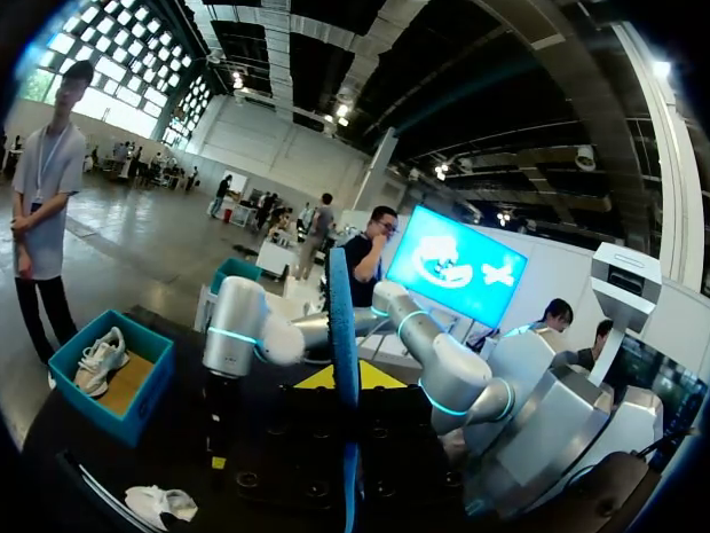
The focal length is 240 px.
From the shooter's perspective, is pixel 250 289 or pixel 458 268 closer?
pixel 250 289

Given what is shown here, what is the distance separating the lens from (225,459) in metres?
0.430

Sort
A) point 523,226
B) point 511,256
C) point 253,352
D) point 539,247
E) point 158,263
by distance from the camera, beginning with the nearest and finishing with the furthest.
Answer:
point 253,352, point 511,256, point 539,247, point 158,263, point 523,226

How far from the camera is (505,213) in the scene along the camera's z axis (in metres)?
6.616

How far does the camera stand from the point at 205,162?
6.954 metres

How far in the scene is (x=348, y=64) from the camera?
13.117 ft

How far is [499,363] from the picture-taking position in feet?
1.795

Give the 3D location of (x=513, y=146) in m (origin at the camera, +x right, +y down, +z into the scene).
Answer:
(3.620, -2.753, 4.155)

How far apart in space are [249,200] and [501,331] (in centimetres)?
780.8

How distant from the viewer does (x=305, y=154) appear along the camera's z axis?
24.287 feet

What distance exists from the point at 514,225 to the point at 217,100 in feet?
37.289

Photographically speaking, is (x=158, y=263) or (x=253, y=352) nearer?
(x=253, y=352)

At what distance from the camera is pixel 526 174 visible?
482.4 cm

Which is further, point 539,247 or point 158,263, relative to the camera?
point 158,263

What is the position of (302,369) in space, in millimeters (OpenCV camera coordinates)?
(-244, 484, 1049)

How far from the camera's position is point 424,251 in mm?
1878

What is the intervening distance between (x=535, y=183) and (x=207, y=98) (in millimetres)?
11348

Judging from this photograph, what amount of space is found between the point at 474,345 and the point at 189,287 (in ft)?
12.708

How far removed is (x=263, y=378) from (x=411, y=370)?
2.733m

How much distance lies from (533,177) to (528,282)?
13.753ft

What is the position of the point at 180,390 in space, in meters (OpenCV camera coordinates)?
(-0.574, 0.405, 0.565)

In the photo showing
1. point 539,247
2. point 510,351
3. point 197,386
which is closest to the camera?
point 510,351

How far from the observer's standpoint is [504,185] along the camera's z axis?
19.578 ft
